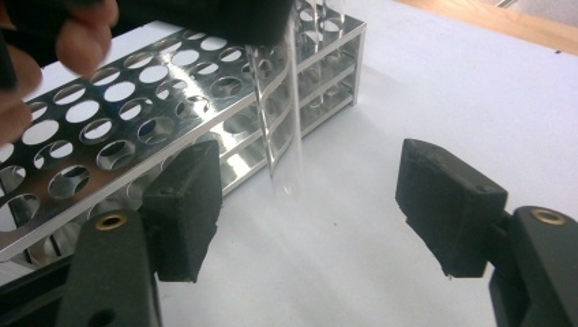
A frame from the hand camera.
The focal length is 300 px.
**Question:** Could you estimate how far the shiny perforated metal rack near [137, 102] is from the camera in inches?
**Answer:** 6.8

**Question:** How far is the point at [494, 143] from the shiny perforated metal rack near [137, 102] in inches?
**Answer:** 9.9

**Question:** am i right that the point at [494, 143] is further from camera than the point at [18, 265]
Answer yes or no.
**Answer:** yes

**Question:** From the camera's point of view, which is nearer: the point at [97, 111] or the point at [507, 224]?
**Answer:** point at [507, 224]

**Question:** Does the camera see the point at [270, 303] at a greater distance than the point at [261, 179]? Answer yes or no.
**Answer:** no

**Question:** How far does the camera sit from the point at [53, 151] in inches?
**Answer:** 6.1

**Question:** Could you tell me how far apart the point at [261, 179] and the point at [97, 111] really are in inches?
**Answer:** 4.4

